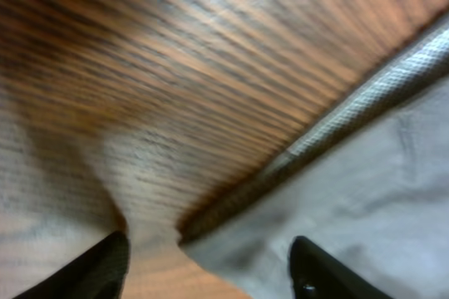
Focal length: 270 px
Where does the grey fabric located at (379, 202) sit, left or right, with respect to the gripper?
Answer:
Right
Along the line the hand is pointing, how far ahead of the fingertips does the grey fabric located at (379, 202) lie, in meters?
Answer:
Approximately 0.036 m
